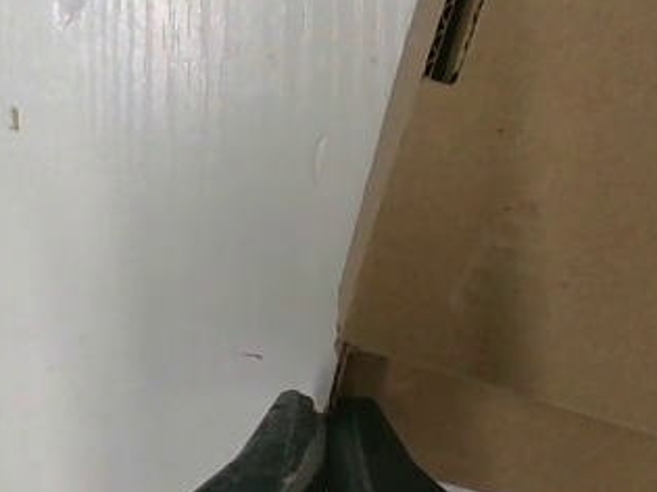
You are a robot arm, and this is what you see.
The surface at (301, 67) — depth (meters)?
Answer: about 0.148m
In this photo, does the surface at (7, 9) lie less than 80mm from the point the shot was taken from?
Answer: no
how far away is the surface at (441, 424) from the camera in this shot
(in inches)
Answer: about 6.2in
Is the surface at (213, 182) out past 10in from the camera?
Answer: no
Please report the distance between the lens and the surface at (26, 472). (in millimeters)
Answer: about 176mm
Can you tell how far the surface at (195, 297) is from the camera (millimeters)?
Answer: about 161mm
